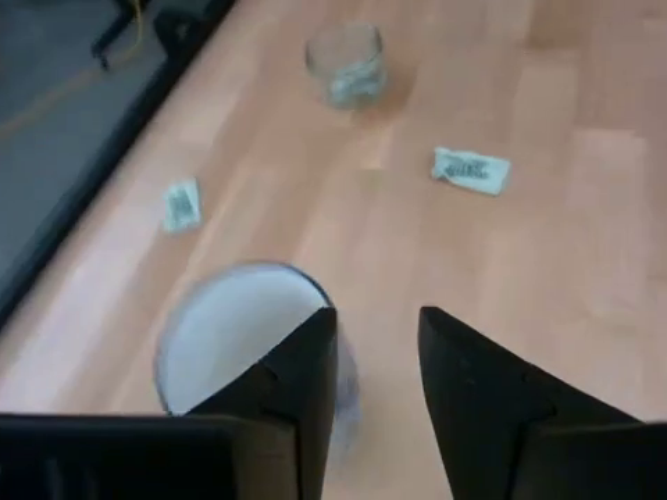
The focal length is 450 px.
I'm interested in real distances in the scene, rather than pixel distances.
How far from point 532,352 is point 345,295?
125mm

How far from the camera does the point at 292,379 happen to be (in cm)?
7.0

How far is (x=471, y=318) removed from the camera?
0.941 feet

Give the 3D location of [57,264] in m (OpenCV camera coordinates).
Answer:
(-0.253, 0.013, 0.406)

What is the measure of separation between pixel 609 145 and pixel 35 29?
3.911 m

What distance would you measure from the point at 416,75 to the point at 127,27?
2967mm

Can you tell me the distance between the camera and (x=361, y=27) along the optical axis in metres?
0.414

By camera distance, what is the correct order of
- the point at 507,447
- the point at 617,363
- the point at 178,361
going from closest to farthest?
the point at 507,447
the point at 178,361
the point at 617,363

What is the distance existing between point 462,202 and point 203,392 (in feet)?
0.770

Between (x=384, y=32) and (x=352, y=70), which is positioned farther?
(x=384, y=32)

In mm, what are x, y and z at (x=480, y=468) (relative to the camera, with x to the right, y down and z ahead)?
(24, 36, 74)

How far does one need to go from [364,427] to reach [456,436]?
19.4 cm

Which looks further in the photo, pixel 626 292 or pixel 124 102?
pixel 124 102

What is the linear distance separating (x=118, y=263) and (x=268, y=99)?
224 millimetres

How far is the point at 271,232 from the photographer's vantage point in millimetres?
366

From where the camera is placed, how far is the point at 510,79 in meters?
0.403

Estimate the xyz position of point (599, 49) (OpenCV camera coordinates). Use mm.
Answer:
(235, -177, 398)

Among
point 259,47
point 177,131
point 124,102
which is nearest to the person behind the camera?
point 177,131

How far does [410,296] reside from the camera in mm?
306

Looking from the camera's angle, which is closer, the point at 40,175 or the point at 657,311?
the point at 657,311

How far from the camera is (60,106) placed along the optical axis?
243.0 centimetres

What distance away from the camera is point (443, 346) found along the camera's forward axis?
90 mm

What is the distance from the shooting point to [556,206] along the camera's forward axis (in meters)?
0.319
